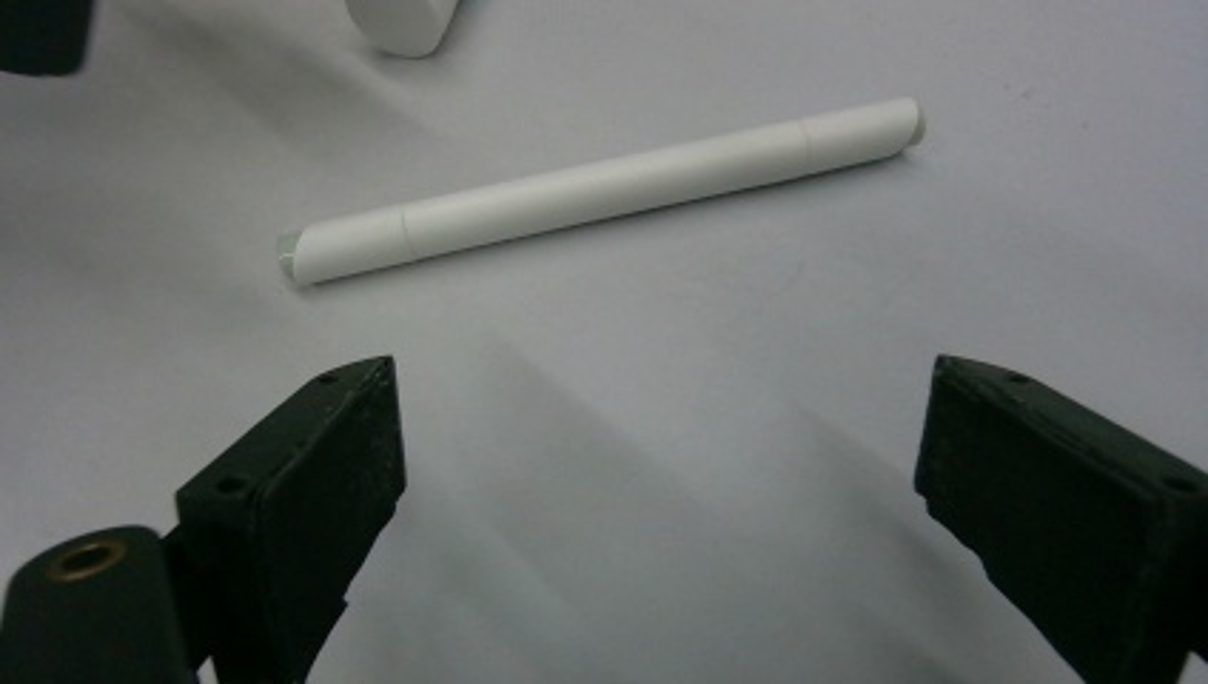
the white cylindrical marker seen at (405, 235) max extent	0.15 m
the white cylindrical marker seen at (405, 235) camera depth	0.14 m
